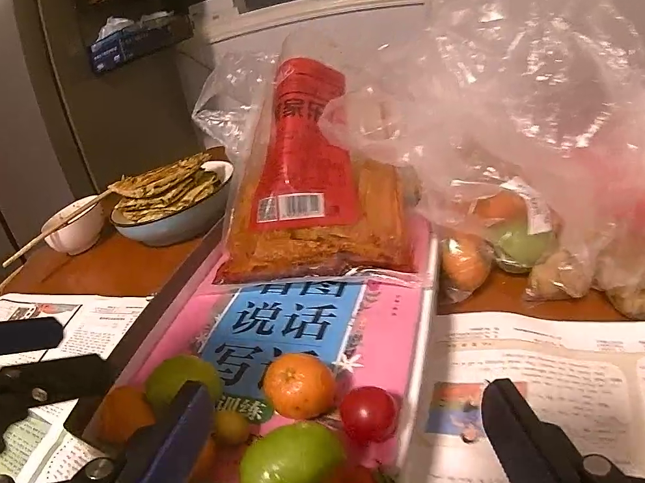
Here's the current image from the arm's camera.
- Set the gripper width for the red tomato at (367, 411): how wide is it? A rough figure will do. Reply in plain English.
- Roughly 3 centimetres.
- Estimate, in the real 3D scene, the distance from the red tomato at (367, 411) to the green fruit at (284, 466). A rough figure will do. Reply in plain English.
- Best guess: 6 centimetres.
- Who's closer to the camera, the green fruit at (284, 466) or the newspaper at (38, 452)? Reply in plain English.
- The nearer one is the green fruit.
